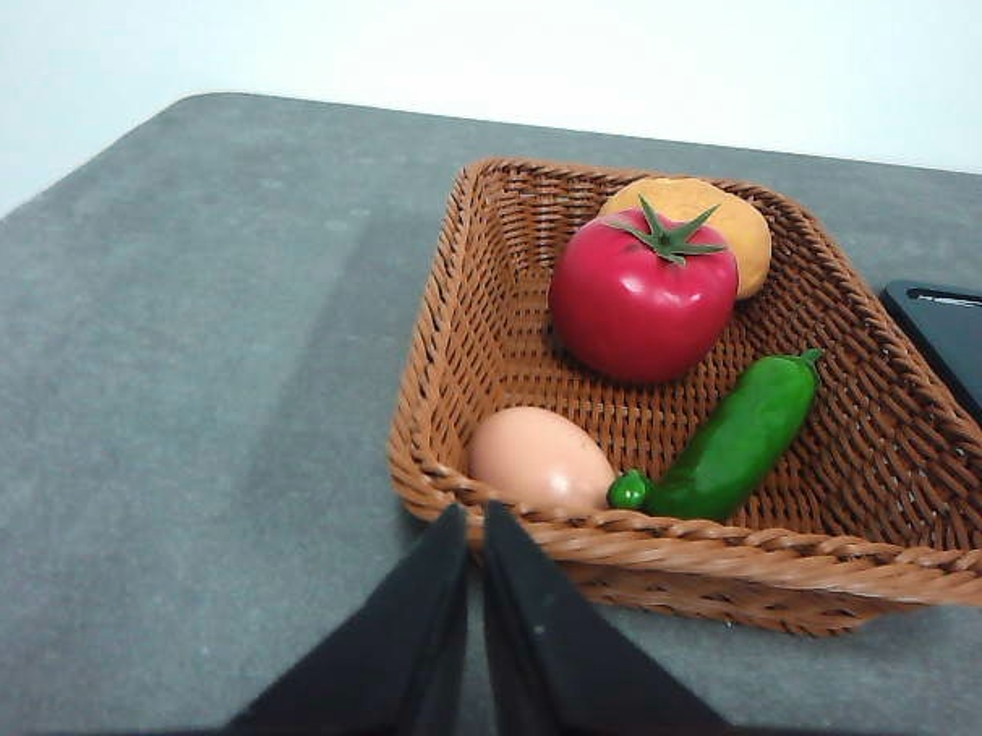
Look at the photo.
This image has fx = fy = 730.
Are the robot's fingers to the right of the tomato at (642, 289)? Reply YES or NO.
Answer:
NO.
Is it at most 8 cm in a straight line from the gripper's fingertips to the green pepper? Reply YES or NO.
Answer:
NO.
